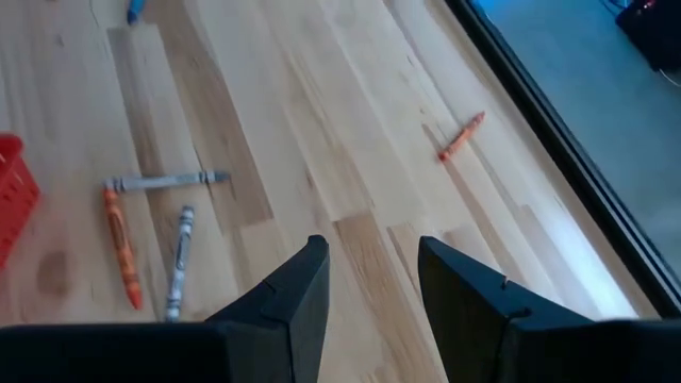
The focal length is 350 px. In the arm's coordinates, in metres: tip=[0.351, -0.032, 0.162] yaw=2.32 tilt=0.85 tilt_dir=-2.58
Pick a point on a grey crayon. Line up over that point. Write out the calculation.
Grey crayon: at (121, 184)
Where the gripper would land: (313, 318)
Gap right in the image ≈ -0.153 m
Gap up in the image ≈ 0.091 m
Image right, in the arm's axes = (cos(yaw), sin(yaw)) = (cos(2.32), sin(2.32)) = (-0.681, 0.732)
Image up, in the arm's axes = (-sin(yaw), cos(yaw)) = (-0.732, -0.681)
Move = gap right · image right + gap up · image up = -0.153 · (-0.681, 0.732) + 0.091 · (-0.732, -0.681) = (0.038, -0.174) m
Target = tip + move = (0.351, -0.032) + (0.038, -0.174) = (0.389, -0.206) m
Distance to move = √(0.038² + (-0.174)²) = 0.178 m
Lined up before the move (within 0.02 m)? 0.178 ≥ 0.02, so no
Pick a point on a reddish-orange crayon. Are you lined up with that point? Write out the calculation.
Reddish-orange crayon: at (114, 214)
Where the gripper would land: (313, 318)
Gap right in the image ≈ -0.151 m
Gap up in the image ≈ 0.065 m
Image right, in the arm's axes = (cos(yaw), sin(yaw)) = (cos(2.32), sin(2.32)) = (-0.681, 0.732)
Image up, in the arm's axes = (-sin(yaw), cos(yaw)) = (-0.732, -0.681)
Move = gap right · image right + gap up · image up = -0.151 · (-0.681, 0.732) + 0.065 · (-0.732, -0.681) = (0.055, -0.155) m
Target = tip + move = (0.351, -0.032) + (0.055, -0.155) = (0.406, -0.187) m
Distance to move = √(0.055² + (-0.155)²) = 0.164 m
Lined up (within 0.02 m)? 0.164 ≥ 0.02, so no
